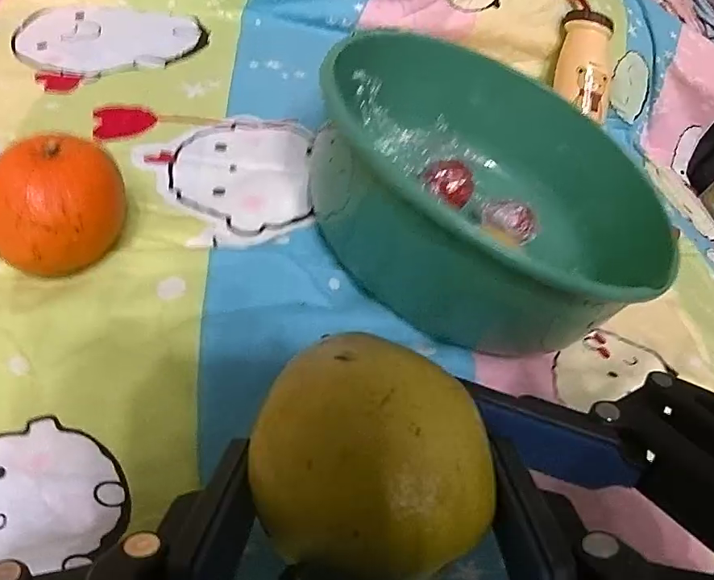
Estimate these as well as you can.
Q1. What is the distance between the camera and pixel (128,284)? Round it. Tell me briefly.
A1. From the lens, pixel (128,284) is about 7 inches away.

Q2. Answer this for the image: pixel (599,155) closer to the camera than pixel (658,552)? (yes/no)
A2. No

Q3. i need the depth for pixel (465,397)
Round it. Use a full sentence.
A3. As far as I can tell, pixel (465,397) is 4 inches from the camera.

